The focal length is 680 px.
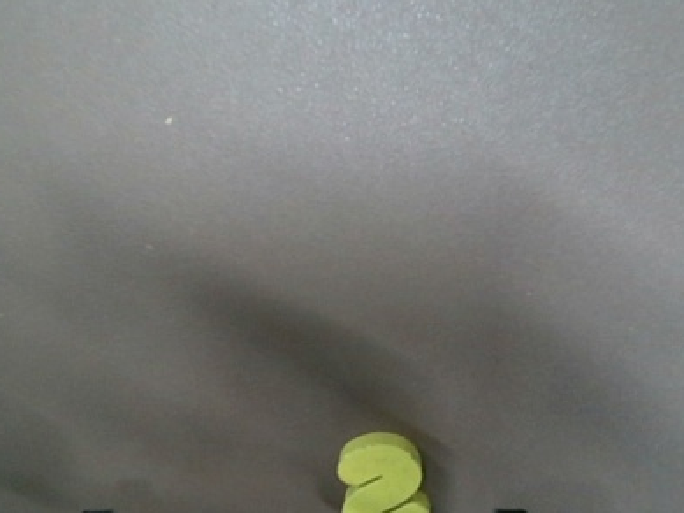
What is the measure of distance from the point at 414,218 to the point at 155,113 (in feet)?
0.204

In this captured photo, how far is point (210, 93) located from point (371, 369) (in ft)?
0.236

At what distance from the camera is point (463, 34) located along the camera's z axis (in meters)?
0.145

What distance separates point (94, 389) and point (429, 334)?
0.081m

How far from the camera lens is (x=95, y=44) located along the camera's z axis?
0.151m

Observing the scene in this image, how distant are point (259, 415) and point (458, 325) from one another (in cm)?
5.1

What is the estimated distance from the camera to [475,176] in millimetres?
149

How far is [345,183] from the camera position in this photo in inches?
5.97

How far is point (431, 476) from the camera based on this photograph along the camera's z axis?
0.527 feet

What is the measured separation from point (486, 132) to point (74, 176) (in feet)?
0.305

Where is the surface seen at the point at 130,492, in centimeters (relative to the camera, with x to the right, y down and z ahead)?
(-5.2, 5.8, 16.7)

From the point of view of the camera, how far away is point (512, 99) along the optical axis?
14.6 centimetres

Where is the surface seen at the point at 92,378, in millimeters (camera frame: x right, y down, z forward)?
(-60, 29, 163)

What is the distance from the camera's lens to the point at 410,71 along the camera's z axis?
0.482ft

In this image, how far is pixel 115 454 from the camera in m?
0.165

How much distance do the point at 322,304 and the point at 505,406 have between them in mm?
49

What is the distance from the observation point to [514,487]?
0.160 meters

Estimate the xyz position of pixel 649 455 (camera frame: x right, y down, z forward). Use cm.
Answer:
(7.2, 4.7, 15.6)
